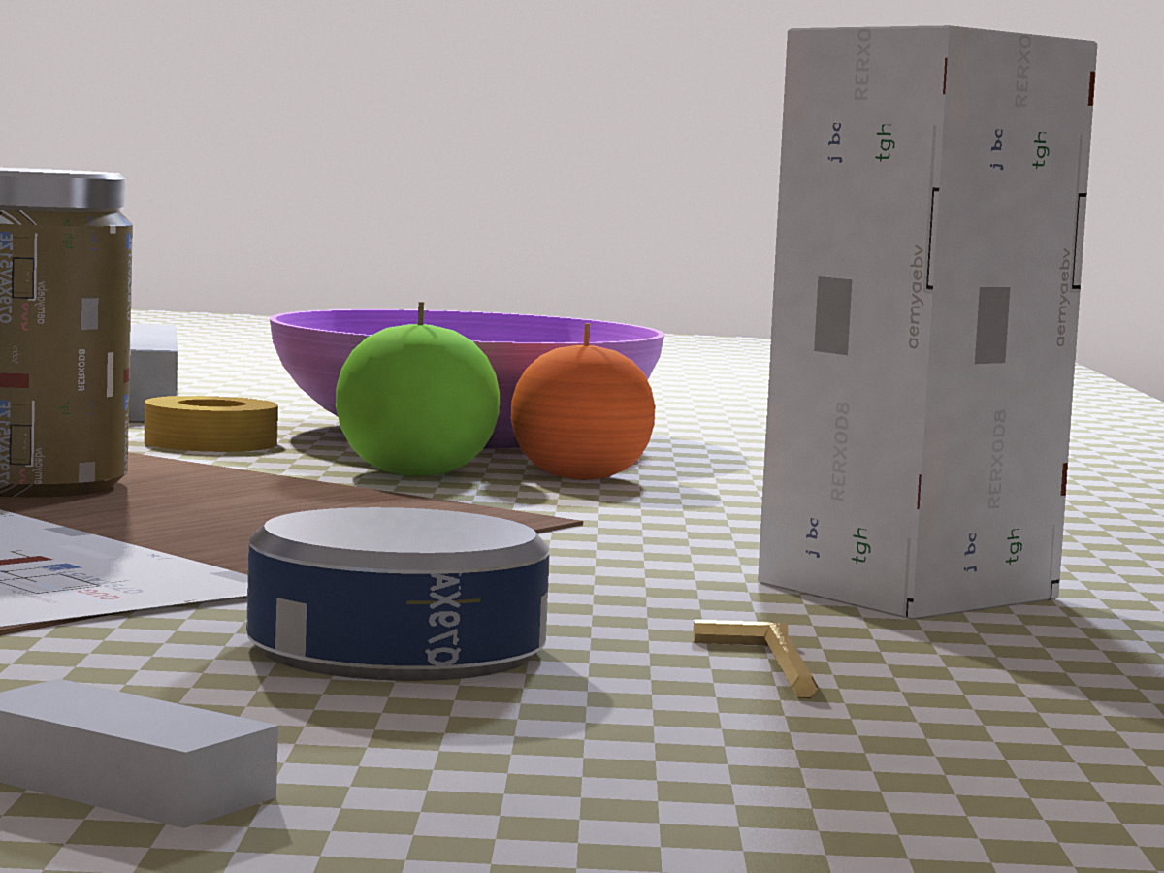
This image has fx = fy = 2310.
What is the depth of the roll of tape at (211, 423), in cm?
106.8
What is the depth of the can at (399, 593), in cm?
63.9
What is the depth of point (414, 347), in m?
0.982
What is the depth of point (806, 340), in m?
0.765
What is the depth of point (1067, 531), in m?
0.936
